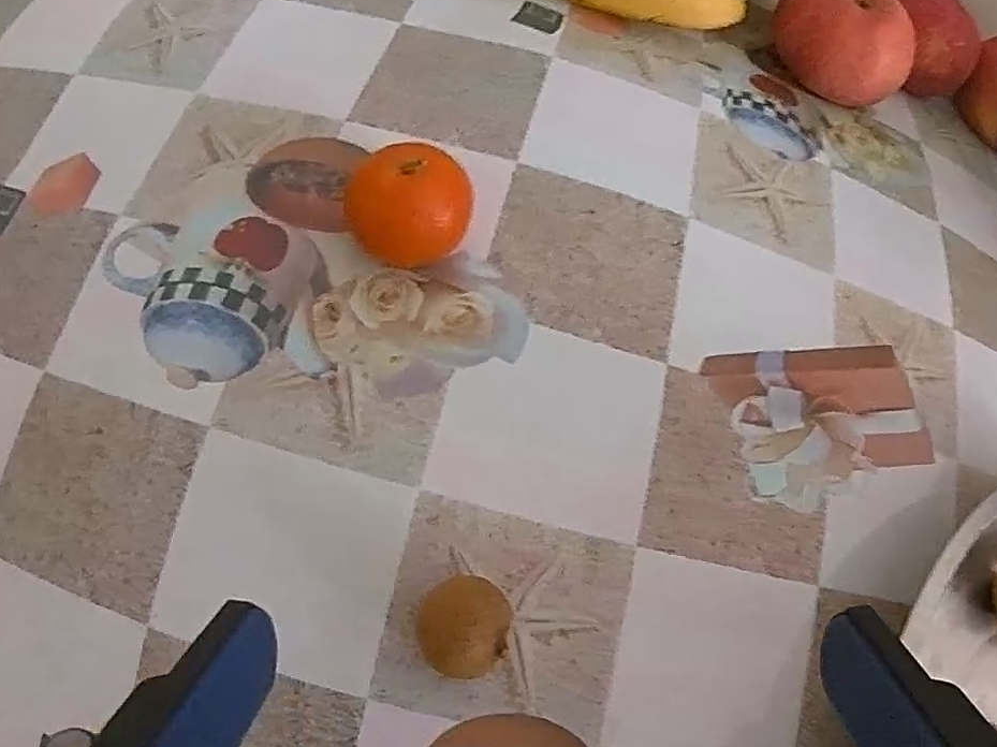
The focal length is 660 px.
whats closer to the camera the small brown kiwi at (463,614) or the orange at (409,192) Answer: The small brown kiwi
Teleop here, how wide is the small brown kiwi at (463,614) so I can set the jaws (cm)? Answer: Approximately 2.3 cm
